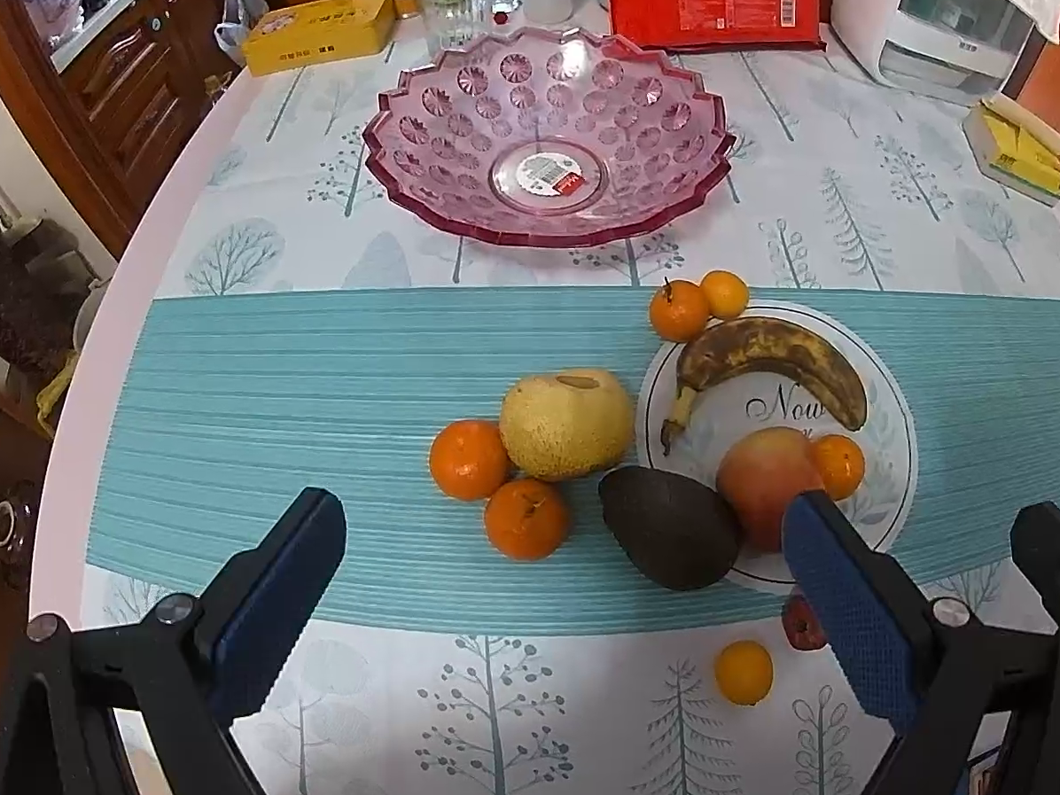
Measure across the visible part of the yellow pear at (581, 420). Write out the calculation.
Real size ≈ 6.9 cm
Edges: (501, 435), (633, 412)
Size in the image = √((633 − 501)² + (435 − 412)²) = 134 px
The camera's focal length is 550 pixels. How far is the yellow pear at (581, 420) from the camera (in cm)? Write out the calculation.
Distance = focal length × real size ÷ size in the image = 550 × 6.9 ÷ 134 = 28.3 cm
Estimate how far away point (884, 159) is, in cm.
47.5
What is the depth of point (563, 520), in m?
0.274
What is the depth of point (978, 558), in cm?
27.5
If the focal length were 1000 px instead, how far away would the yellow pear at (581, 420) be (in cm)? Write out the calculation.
Distance = focal length × real size ÷ size in the image = 1000 × 6.9 ÷ 134 = 51.5 cm
